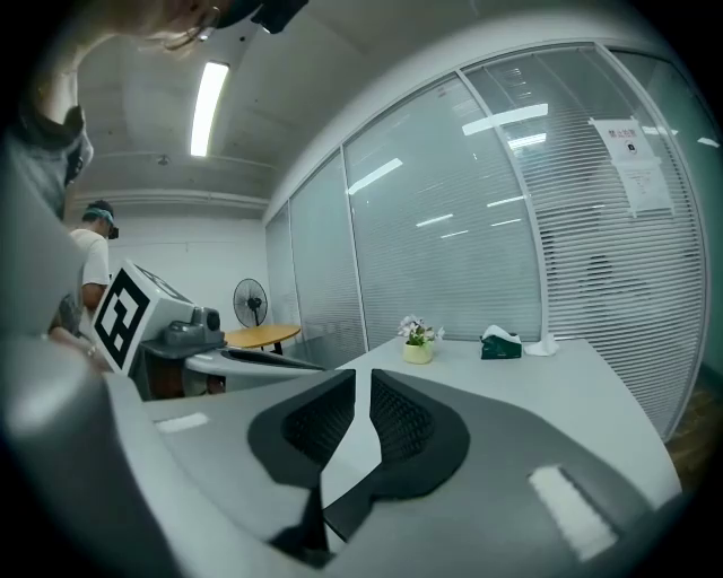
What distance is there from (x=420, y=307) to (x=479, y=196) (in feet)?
2.105

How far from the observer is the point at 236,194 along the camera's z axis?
205.0 centimetres

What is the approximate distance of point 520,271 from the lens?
57.8 cm

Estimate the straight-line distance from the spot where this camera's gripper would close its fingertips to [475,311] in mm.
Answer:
825

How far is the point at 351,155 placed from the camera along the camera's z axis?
3.792 feet

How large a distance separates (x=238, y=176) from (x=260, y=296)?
205.3 centimetres

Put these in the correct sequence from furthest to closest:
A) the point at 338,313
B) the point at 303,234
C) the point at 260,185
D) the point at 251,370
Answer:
the point at 260,185
the point at 303,234
the point at 338,313
the point at 251,370

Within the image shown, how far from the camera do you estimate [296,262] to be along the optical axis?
1875 millimetres

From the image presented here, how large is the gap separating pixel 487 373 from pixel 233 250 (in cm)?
327.5

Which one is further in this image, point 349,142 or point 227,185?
point 227,185

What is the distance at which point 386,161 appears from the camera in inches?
37.82

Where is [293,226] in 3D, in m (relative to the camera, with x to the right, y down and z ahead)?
(-0.842, -0.728, 1.872)

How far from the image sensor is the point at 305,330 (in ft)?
6.226

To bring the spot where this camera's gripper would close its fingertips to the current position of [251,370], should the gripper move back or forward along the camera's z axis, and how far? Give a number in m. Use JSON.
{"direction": "back", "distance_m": 0.021}

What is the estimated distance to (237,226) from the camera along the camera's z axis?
2.399 metres

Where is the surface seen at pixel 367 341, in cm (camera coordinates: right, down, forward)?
(2.6, 40.1, 123.5)

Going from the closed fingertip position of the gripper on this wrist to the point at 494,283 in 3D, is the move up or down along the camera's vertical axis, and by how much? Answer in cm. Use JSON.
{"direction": "up", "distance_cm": 7.0}

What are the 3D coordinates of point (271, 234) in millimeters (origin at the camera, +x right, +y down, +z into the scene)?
(-1432, -829, 2391)

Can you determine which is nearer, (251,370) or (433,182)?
(251,370)

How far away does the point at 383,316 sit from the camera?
111.6 cm

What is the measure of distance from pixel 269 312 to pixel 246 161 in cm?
231.5

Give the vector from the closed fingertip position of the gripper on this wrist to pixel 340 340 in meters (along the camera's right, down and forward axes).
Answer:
(-0.201, 0.411, 1.348)

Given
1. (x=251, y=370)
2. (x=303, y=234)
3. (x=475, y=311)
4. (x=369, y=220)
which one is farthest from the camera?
(x=303, y=234)

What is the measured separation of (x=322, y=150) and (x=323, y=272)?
47.42 inches

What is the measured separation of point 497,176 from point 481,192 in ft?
0.354

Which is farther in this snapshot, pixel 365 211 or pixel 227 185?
pixel 227 185

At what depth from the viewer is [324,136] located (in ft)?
4.379
